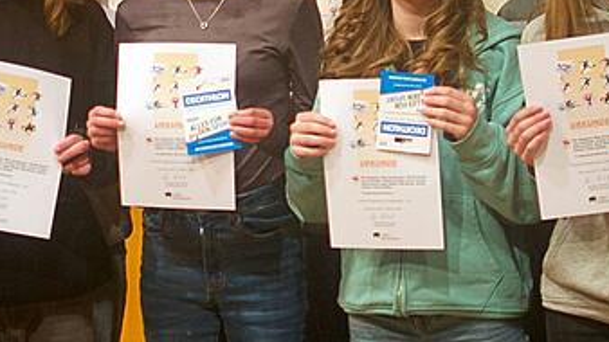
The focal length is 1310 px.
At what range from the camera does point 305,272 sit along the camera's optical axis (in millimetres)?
3231

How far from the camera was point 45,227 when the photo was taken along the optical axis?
9.34ft

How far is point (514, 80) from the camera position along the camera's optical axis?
287 cm

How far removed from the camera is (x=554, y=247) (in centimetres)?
282

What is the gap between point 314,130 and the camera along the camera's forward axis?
9.28 feet

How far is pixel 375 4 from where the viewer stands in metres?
2.97

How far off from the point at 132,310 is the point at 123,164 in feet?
3.83

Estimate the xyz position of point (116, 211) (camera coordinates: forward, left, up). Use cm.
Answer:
(308, 44, -9)

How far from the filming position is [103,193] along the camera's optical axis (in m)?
3.01

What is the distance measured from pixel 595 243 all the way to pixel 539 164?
20cm

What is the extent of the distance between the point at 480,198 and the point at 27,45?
1050mm

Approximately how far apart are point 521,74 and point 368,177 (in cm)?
39

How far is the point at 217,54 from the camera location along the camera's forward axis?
9.66 feet

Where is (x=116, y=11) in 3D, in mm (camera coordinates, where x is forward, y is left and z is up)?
(3240, 467, 395)

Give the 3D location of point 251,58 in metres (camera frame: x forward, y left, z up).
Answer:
(3.03, 0.12, 0.26)

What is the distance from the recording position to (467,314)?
9.18 ft

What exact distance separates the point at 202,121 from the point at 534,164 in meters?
0.74

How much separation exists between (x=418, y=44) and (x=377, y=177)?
0.32 meters
